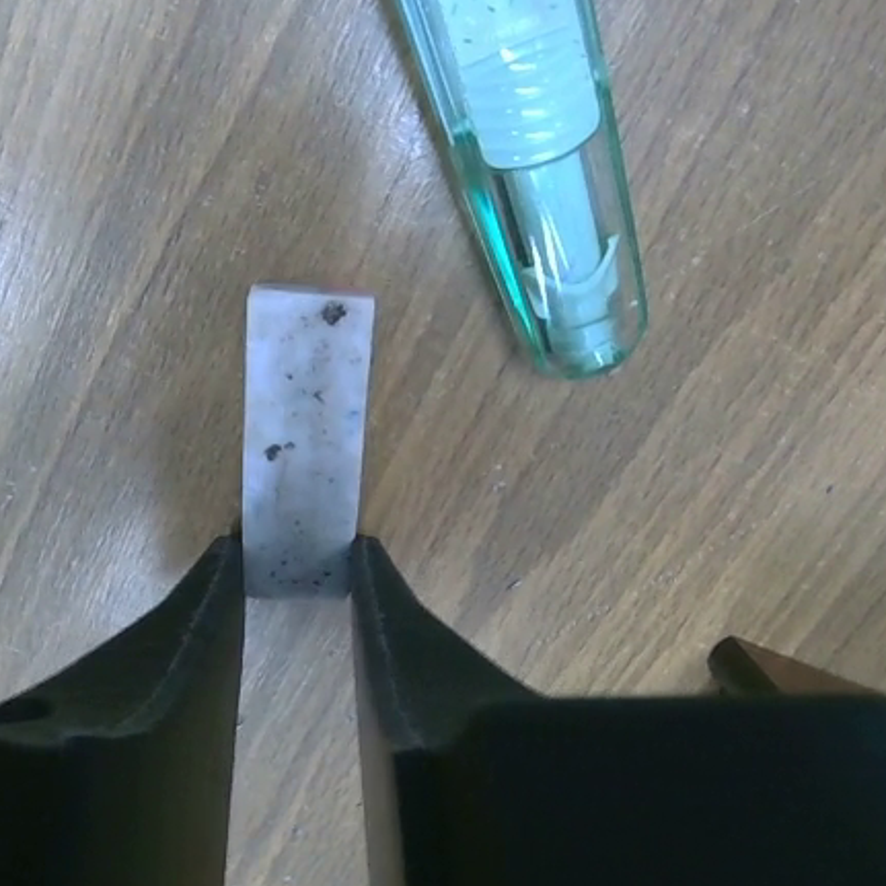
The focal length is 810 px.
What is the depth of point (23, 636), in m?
0.16
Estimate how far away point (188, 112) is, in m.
0.13
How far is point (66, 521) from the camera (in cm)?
15.0
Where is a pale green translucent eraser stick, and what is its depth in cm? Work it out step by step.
Pixel: (500, 23)
Opposite edges: (456, 172), (614, 126)
Span in pixels = √((614 - 456)² + (172 - 126)²) = 165 px
Actual span ≈ 2.5 cm
Distance = focal length · actual span / span in pixels = 810 · 2.5 / 165 = 12.3 cm
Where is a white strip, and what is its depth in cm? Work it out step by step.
Pixel: (309, 336)
Opposite edges: (245, 441), (362, 445)
Span in pixels = √((362 - 245)² + (445 - 441)²) = 117 px
Actual span ≈ 2.0 cm
Distance = focal length · actual span / span in pixels = 810 · 2.0 / 117 = 13.8 cm
